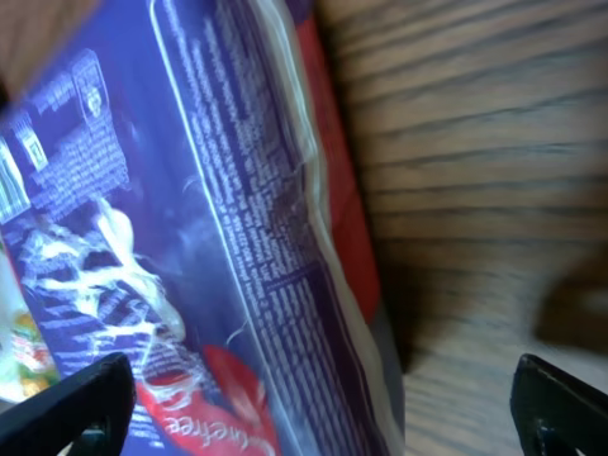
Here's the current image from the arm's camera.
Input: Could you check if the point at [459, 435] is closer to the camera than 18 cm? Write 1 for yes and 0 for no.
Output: 1
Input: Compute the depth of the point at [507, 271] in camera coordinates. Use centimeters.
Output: Roughly 10.1 cm.
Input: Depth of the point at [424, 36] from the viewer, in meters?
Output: Roughly 0.096 m.
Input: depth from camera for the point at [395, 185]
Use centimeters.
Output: Roughly 11.1 cm.
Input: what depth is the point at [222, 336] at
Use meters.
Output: Roughly 0.083 m.
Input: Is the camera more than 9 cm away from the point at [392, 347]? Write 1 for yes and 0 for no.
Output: 1
